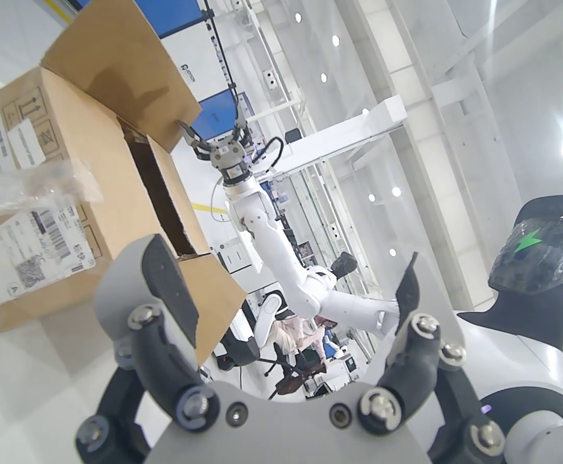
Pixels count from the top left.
the depth at pixel <22, 141>?
approx. 0.217 metres

what is distance between the box at pixel <54, 175> and pixel <203, 217>
approx. 3.363 metres

Which one is more in the foreground, pixel <63, 83> or pixel <203, 217>?
pixel <63, 83>

Tell me how far into the scene the box at pixel <54, 175> sits, measured from the camera.
approx. 0.219 metres

Taking depth into account, what's the distance between pixel <63, 83> and pixel <397, 367>?
approx. 0.381 metres

